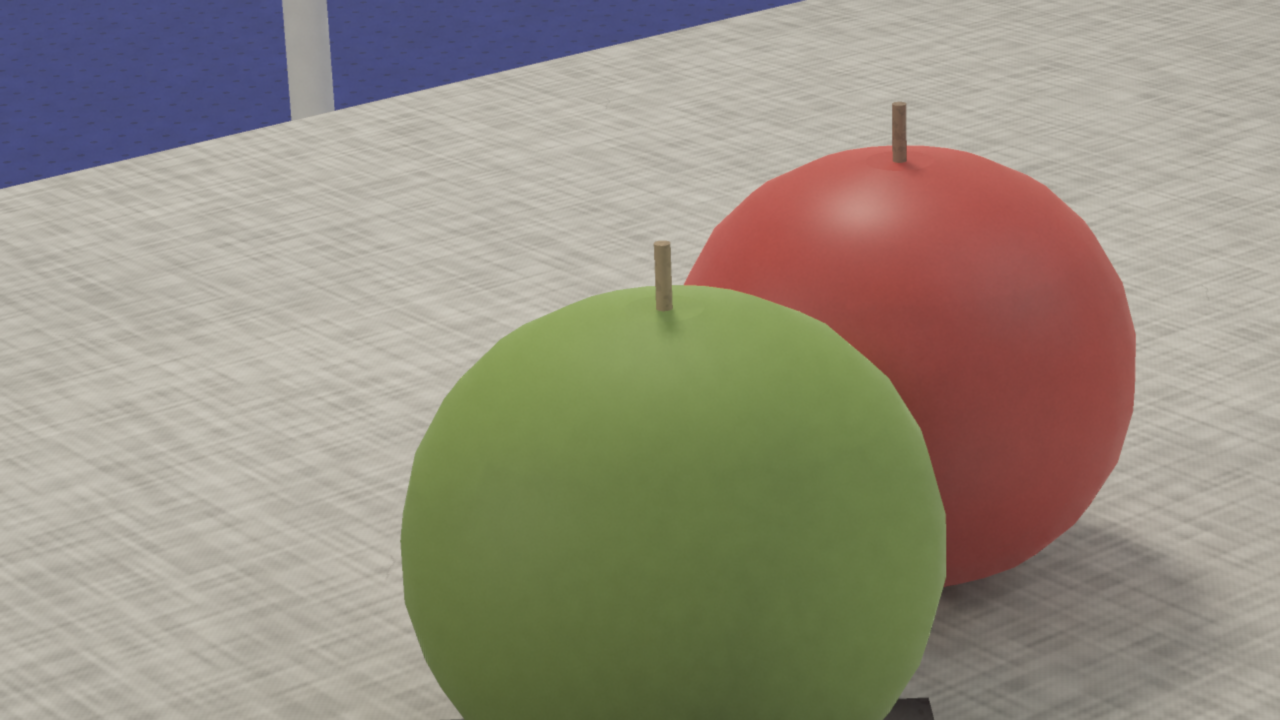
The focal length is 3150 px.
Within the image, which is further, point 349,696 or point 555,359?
point 349,696

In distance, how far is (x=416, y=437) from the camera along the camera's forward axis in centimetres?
63.5

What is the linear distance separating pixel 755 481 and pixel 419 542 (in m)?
0.054

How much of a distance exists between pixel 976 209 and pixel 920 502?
0.271 ft

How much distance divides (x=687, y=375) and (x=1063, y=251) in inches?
4.14

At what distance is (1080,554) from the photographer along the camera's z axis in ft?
1.870

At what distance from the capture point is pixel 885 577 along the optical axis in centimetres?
45.2

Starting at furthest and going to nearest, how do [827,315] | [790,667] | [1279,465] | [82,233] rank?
[82,233], [1279,465], [827,315], [790,667]

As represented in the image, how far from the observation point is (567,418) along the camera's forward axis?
1.471ft

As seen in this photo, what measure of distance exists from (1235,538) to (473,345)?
0.186m

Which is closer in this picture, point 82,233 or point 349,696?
point 349,696

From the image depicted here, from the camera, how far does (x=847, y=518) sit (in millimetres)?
447

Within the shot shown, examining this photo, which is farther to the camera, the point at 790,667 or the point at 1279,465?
the point at 1279,465

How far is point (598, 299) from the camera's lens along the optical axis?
1.565ft

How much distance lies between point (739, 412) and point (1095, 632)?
0.119 metres

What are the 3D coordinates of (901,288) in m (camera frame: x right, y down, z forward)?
(0.043, -0.012, 0.518)

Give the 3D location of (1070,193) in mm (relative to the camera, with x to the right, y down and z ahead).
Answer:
(105, -41, 771)

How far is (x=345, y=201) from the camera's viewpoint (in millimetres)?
787

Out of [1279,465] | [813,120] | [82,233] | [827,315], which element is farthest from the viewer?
[813,120]

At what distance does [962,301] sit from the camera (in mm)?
517

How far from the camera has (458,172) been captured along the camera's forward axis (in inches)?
31.76

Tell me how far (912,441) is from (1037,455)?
6.2cm

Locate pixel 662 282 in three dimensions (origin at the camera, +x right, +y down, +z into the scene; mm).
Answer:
(3, -11, 464)
